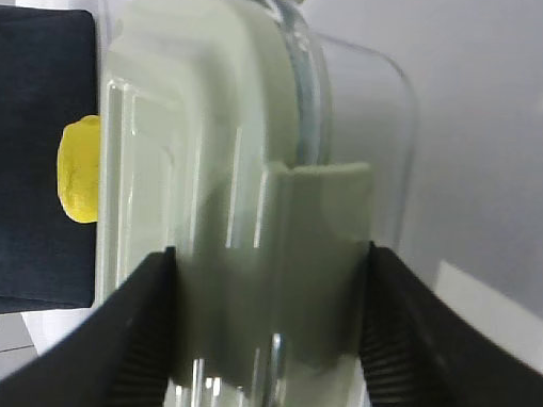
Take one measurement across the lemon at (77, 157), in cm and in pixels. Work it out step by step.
Physical size ≈ 6.3 cm
Endpoints: (76, 220), (79, 120)
Size in the image = √((79 - 76)² + (220 - 120)²) = 100 px
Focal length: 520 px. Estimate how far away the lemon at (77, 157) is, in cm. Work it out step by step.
Distance = focal length × physical size / size in the image = 520 × 6.3 / 100 = 32.8 cm
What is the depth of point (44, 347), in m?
0.634
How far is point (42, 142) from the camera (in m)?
0.367
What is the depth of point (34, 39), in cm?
38.3
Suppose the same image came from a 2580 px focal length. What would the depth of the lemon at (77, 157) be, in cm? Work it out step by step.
Distance = focal length × physical size / size in the image = 2580 × 6.3 / 100 = 162.5 cm
